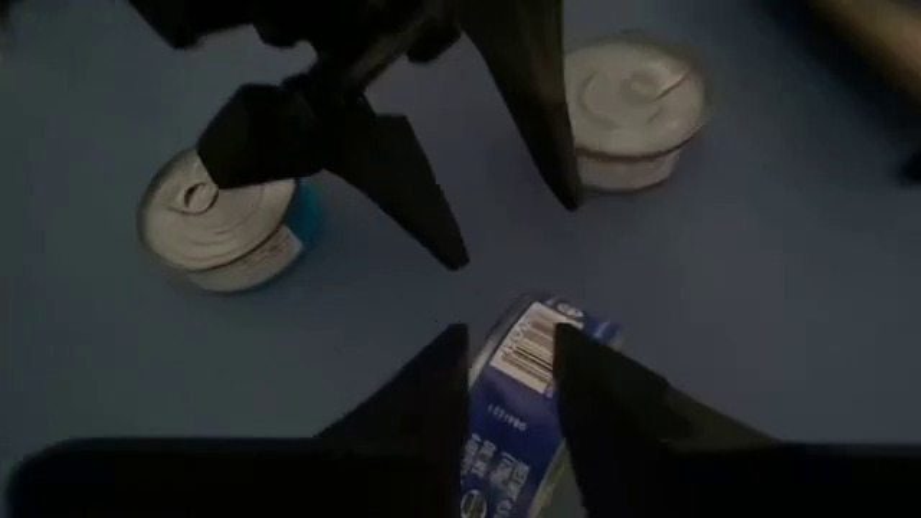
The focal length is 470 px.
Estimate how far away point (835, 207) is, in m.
0.22
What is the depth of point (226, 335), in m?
0.23
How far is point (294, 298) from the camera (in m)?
0.24
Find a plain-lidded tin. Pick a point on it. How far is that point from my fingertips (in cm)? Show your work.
Where the fingertips would meet: at (509, 341), depth ≈ 10.9 cm
Plain-lidded tin: at (232, 235), depth ≈ 22.5 cm
Forward = object depth − fingertip depth = 22.5 − 10.9 = 11.6 cm
Right of the fingertips ≈ -12.2 cm
Down from the fingertips ≈ -3.1 cm
Total distance = √(forward² + right² + down²) = √(11.6² + (-12.2)² + (-3.1)²) = 17.1 cm
